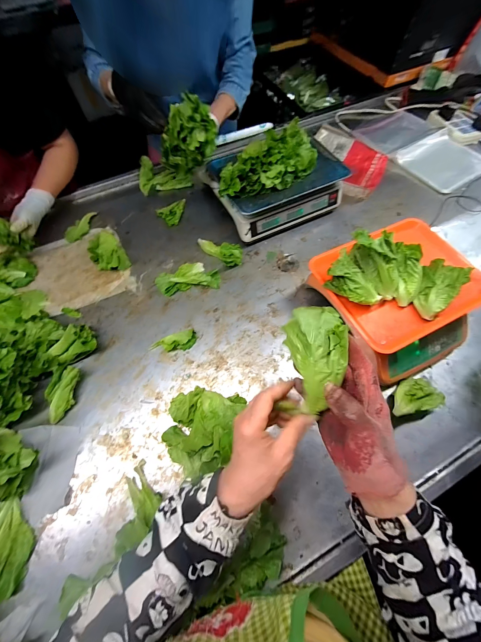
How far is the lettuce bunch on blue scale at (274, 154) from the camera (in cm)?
60.8
